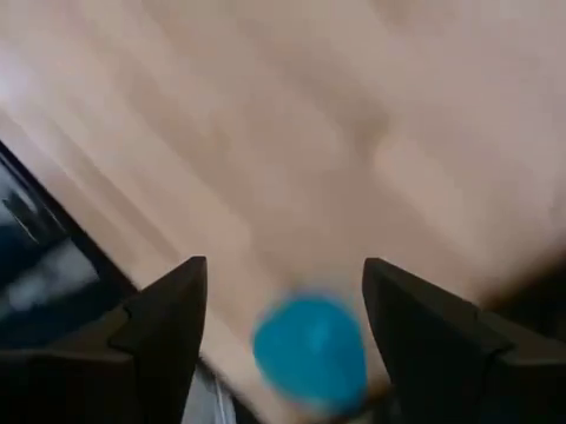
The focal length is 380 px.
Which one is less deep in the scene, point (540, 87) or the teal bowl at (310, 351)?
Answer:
point (540, 87)
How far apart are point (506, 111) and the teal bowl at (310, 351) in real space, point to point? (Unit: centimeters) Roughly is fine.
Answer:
27 centimeters
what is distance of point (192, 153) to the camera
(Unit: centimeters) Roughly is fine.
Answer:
41 centimeters
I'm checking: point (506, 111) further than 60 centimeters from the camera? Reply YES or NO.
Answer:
NO
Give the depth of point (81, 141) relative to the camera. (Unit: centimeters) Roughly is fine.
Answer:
45 centimeters
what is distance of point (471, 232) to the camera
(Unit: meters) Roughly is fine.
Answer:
0.35 meters
